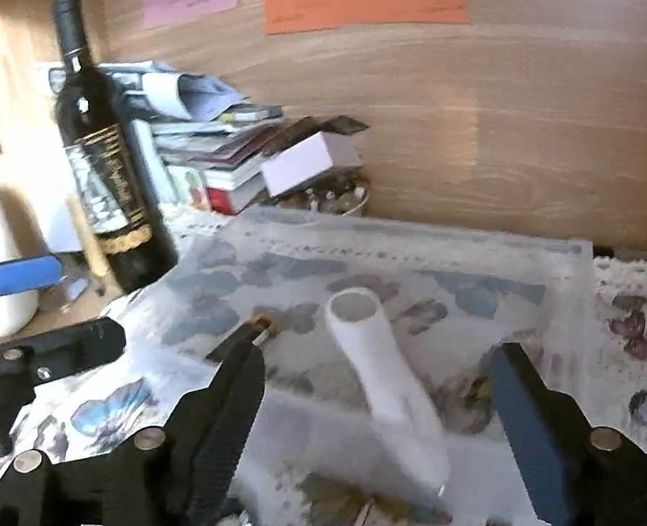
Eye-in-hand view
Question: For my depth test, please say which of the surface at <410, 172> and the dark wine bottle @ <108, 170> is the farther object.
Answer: the surface at <410, 172>

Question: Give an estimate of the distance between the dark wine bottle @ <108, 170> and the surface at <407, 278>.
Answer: 27.4 cm

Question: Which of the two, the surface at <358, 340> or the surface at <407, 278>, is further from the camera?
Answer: the surface at <407, 278>

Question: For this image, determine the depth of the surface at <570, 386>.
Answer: 23.4 cm

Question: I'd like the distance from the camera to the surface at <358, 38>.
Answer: 37.2 cm

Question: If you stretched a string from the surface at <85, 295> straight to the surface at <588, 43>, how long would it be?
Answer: 54.0 cm

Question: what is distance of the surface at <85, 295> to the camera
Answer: 42.7 cm

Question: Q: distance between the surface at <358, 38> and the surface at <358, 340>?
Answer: 27.9 cm

